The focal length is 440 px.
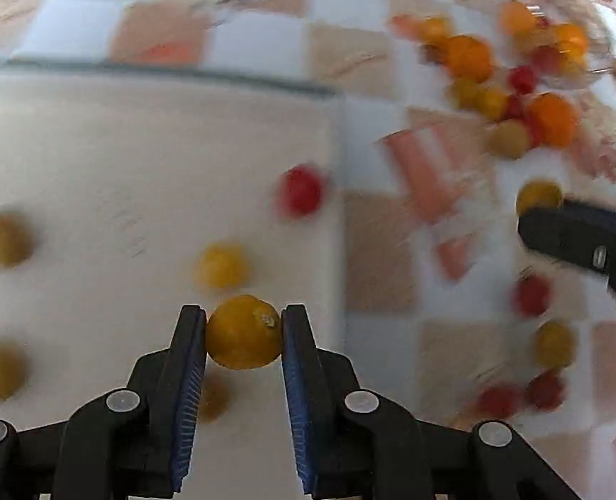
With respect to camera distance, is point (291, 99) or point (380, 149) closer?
point (291, 99)

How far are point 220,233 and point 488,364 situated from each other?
15.2 cm

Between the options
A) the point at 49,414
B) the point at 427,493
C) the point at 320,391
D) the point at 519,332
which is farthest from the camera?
the point at 519,332

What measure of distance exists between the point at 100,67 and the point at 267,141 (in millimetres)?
94

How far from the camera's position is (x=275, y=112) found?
0.706ft

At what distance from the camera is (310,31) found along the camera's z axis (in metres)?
0.27

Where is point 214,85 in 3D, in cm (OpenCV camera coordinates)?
(-4.4, -7.9, 19.7)

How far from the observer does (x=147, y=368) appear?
3.42 inches

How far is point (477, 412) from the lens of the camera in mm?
199

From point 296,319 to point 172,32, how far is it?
0.725ft

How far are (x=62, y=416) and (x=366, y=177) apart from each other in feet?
0.62

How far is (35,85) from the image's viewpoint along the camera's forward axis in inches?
7.24

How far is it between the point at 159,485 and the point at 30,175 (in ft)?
0.60

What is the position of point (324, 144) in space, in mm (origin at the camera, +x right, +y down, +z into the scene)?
(9, -52, 212)

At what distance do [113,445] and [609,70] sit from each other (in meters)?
0.38

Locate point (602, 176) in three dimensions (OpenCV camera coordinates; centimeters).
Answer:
(23.2, -4.9, 28.1)

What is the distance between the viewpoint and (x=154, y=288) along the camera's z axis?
183 millimetres

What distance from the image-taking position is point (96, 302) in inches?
6.84

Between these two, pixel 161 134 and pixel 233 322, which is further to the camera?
pixel 161 134

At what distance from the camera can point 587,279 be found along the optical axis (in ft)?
0.80

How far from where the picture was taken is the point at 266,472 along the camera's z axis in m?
0.17

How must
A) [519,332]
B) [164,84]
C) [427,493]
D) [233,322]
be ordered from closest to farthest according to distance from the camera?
[427,493]
[233,322]
[164,84]
[519,332]

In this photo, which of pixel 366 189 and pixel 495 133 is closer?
pixel 366 189
